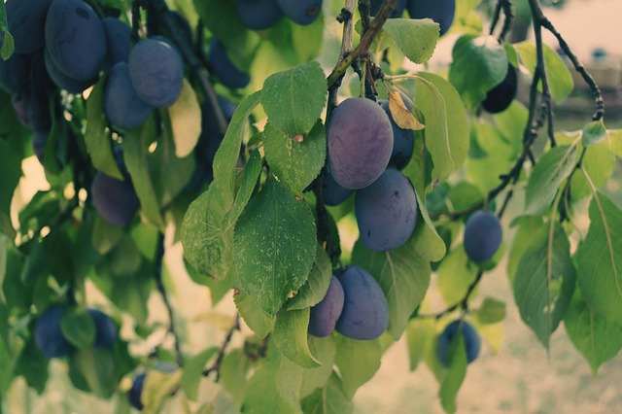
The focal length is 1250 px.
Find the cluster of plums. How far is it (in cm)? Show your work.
Location: (58, 340)
Opposite edges: (35, 333), (117, 328)
Size in the image = √((117 − 35)² + (333 − 328)²) = 82 px
Actual size ≈ 6.1 cm
Distance from the camera = focal length × actual size ÷ size in the image = 1250 × 6.1 ÷ 82 = 93.0 cm
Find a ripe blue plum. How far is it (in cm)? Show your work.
Location: (359, 143)
Opposite edges: (355, 189), (362, 98)
Size in the image = √((362 − 355)² + (189 − 98)²) = 91 px
Actual size ≈ 4.0 cm
Distance from the camera = focal length × actual size ÷ size in the image = 1250 × 4.0 ÷ 91 = 54.9 cm
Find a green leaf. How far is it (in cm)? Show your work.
Location: (274, 246)
Opposite edges: (267, 312), (280, 184)
Size in the image = √((280 − 267)² + (312 − 184)²) = 129 px
Actual size ≈ 5.8 cm
Distance from the camera = focal length × actual size ÷ size in the image = 1250 × 5.8 ÷ 129 = 56.2 cm
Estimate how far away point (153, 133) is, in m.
0.771
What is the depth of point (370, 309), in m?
0.627
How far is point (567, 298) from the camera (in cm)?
73.6
